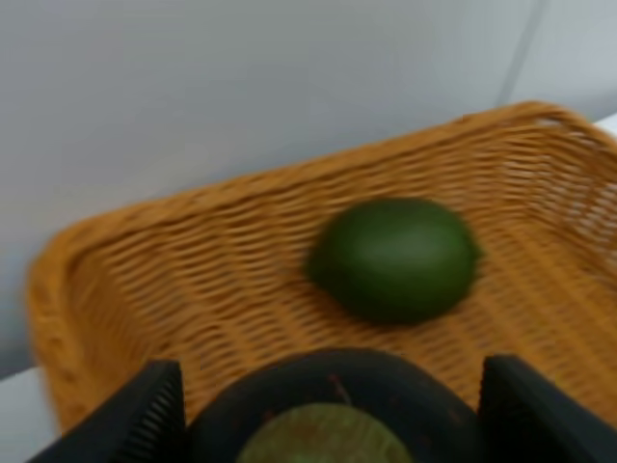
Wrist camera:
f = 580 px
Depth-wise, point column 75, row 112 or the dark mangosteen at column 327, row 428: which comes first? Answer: dark mangosteen at column 327, row 428
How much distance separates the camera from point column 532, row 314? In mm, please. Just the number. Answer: 315
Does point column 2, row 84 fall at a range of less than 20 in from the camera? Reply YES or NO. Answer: YES
